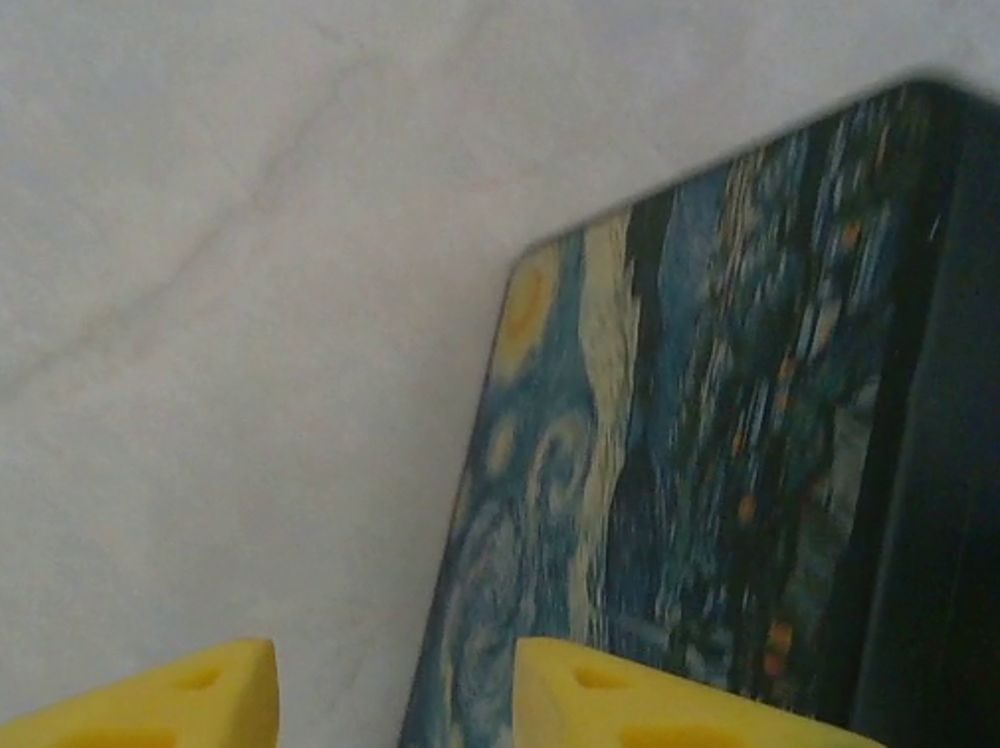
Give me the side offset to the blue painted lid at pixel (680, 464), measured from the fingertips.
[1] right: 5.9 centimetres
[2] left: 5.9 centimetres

[1] right: 5.9 centimetres

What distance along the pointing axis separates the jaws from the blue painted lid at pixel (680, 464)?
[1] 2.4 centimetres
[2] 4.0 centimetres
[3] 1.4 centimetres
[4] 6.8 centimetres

[4] 6.8 centimetres

